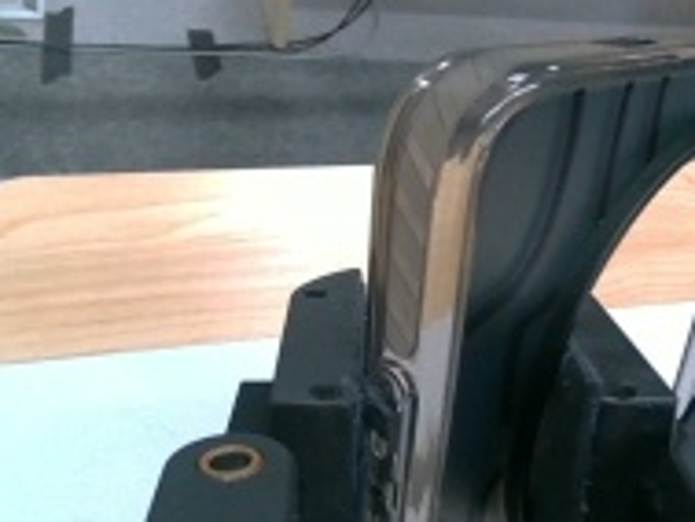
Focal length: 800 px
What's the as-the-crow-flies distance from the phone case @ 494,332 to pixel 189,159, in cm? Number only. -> 130.5
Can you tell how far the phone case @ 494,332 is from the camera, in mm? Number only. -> 79
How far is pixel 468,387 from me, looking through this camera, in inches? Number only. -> 3.1
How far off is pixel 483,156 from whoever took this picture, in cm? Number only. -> 7.1
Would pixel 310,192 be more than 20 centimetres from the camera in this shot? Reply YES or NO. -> YES.
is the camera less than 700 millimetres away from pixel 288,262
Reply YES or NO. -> YES.
